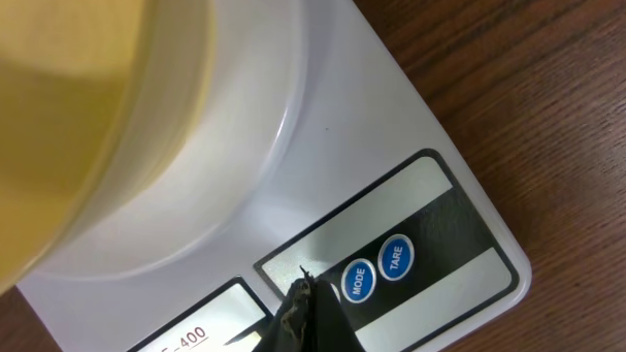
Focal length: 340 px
### For point 289,118 and point 568,249, which is farther from the camera?
Point 568,249.

### Compute the depth of point 475,251 in camera coordinates. (Unit: metres) A rough figure will do.
0.10 m.

### depth from camera for point 608,256
(Unit: metres) A rough figure will do.
0.12 m.

### If you stretched a string from point 289,118 straight to point 377,201, how long would it be (metres)? A rough figure will do.
0.04 m.

### What's the range from the camera to point 541,247 (metres)? A rough figure will do.
0.12 m.

### Please report the distance between the lens and point 377,201. (Unit: metres) A rough figure will do.
0.10 m.

### How far is point 490,313 from where the picture was taken (metres)? A rough figure will do.
0.11 m.

